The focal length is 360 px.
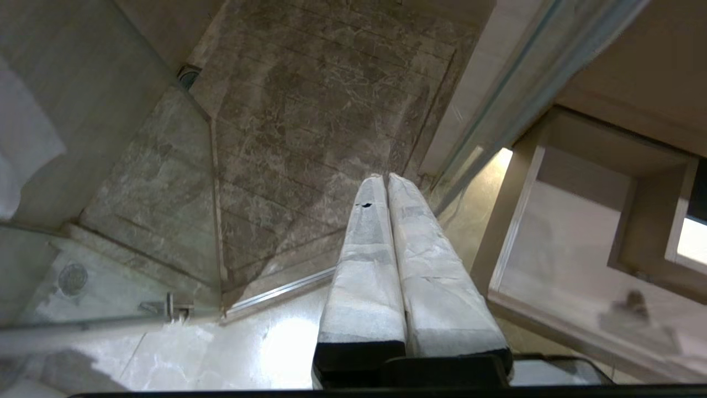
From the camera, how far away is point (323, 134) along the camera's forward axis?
0.95 meters

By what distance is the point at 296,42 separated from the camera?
1017mm

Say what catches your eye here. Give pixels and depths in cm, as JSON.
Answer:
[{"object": "pale floor", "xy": [249, 354], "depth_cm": 82.4}]

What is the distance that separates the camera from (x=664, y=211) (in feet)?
2.01

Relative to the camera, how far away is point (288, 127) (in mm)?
948

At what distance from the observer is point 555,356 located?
675mm

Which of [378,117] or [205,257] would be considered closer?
[205,257]

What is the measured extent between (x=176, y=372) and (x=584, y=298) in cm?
87.1

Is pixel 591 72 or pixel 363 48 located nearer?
pixel 591 72

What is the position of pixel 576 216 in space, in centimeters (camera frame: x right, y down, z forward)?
(44.9, 2.5, 70.7)

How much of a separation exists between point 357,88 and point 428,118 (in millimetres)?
210

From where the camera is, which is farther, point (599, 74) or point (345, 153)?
point (345, 153)

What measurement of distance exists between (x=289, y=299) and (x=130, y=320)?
39.7cm

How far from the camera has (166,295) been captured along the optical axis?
1.971 feet

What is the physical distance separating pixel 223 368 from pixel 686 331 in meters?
0.96

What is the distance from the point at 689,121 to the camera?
0.53 m

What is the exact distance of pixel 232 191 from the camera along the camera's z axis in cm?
89.8

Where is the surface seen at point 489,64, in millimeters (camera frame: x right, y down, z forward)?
(204, -204, 525)
